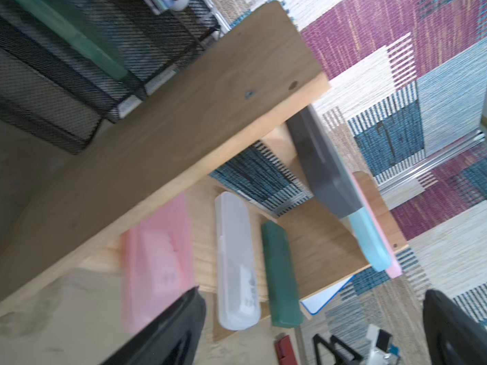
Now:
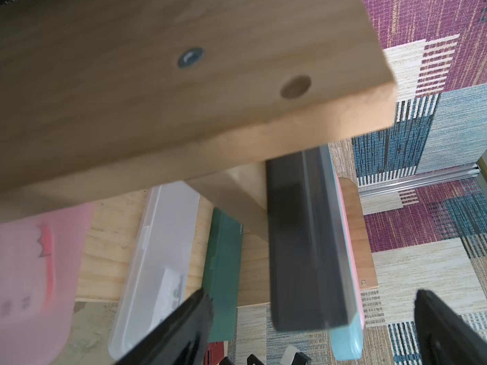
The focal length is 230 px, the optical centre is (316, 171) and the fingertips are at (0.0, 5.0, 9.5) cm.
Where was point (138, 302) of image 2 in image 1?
[229, 289]
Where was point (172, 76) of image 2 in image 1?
[245, 102]
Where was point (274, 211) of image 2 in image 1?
[300, 152]
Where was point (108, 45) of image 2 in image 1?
[207, 106]
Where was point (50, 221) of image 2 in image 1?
[173, 230]
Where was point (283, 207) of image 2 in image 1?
[303, 146]
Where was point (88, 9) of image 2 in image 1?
[183, 98]
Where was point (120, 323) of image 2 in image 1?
[221, 302]
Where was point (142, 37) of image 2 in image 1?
[221, 96]
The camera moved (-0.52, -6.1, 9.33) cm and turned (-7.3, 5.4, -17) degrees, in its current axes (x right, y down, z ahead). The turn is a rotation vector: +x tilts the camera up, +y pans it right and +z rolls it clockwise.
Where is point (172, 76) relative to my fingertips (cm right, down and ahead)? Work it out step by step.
Match in image 1: (245, 102)
Lens distortion: small
Corrected for the turn = (245, 102) rotated by (7.3, -5.4, 17) degrees = (246, 43)
Shift in x = 246 - 172 = 74 px
Pixels from centre = 246 - 316 = -70 px
Depth = (focal length * move right - pixels from centre * move ahead) / shift = (230 * (-0.52) - (-70) * 9.33) / 74 = (-119.6 - (-653.1)) / 74 = 533.5 / 74 = 7.2 cm
Right of the camera: about -4.5 cm
Down from the camera: about -2.8 cm
From the fingertips = (right, down, depth) - fingertips = (-4.5, -2.8, 7.2) - (0.0, 5.0, 9.5) = (-4.5, -7.8, -2.3) cm
Is that point where the fingertips would close? no
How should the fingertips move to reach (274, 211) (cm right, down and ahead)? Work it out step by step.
Match in image 1: (300, 152)
Lens distortion: small
Corrected for the turn = (300, 152) rotated by (7.3, -5.4, 17) degrees = (289, 115)
Shift in y = 115 - 211 = -96 px
Pixels from centre = 115 - 171 = -56 px
Depth = (focal length * move down - pixels from centre * move ahead) / shift = (230 * (-6.1) - (-56) * 9.33) / (-96) = (-1403 - (-522.48)) / (-96) = -880.52 / (-96) = 9.2 cm
Right of the camera = (x - centre x) * depth / focal length = (274 - 316) * 9.2 / 230 = -1.7 cm
Down from the camera = (y - centre y) * depth / focal length = (211 - 171) * 9.2 / 230 = 1.6 cm
From the fingertips = (right, down, depth) - fingertips = (-1.7, 1.6, 9.2) - (0.0, 5.0, 9.5) = (-1.7, -3.4, -0.3) cm
Is that point where the fingertips would close? no
